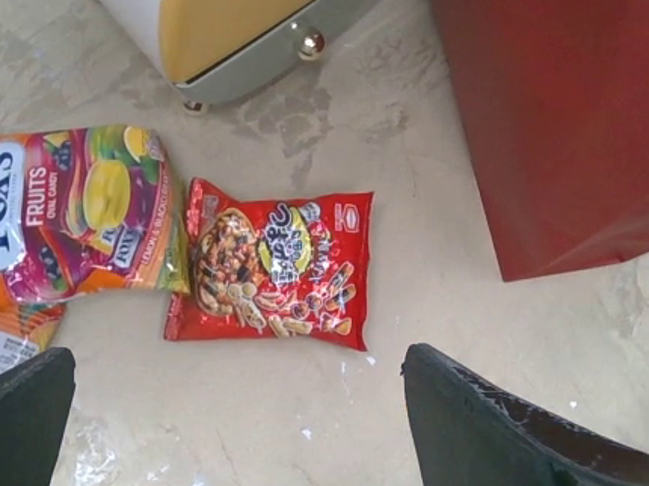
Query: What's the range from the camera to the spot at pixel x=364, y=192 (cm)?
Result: 47.5
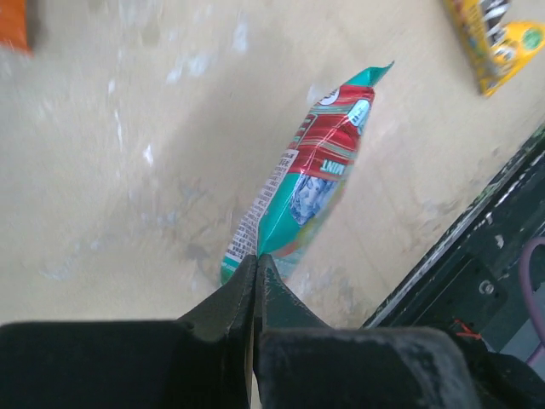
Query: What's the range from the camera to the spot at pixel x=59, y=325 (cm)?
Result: 3.3
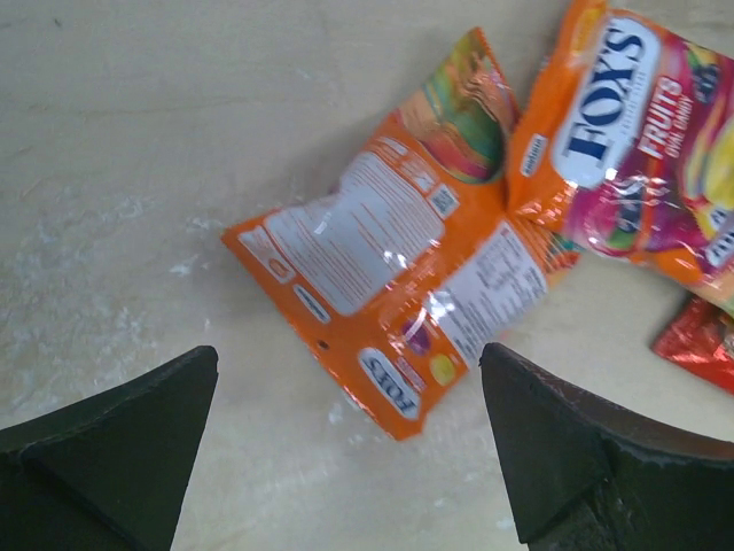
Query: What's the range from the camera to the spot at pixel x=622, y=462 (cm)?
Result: 6.8
